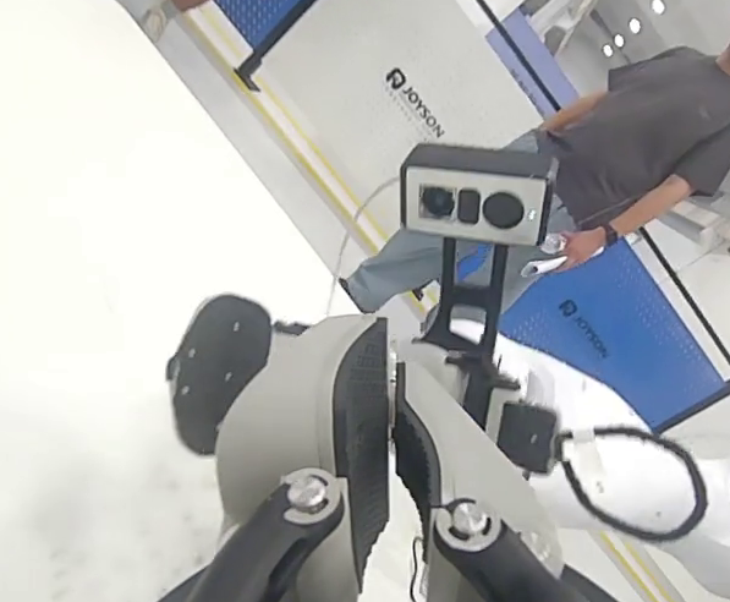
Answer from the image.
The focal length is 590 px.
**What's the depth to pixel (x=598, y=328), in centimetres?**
325.9

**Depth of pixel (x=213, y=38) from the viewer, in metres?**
3.187

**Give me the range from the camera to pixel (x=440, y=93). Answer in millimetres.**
3041

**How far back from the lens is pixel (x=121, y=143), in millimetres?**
493

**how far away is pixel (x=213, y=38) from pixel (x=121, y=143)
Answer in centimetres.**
301.1

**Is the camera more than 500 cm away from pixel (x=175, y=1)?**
no

